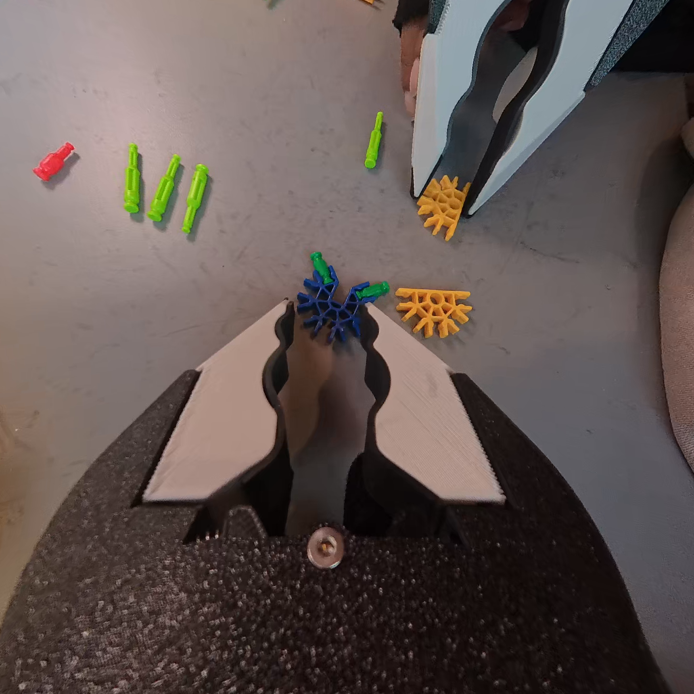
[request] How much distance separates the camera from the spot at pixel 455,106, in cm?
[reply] 15.0
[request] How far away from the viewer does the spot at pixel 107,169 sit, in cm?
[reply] 15.5
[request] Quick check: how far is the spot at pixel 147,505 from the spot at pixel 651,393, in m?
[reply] 0.230
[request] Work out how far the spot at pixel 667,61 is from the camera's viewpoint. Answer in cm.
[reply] 23.8
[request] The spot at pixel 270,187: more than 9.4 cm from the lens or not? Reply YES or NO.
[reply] YES.
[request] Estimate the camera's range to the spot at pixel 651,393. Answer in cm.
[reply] 17.9
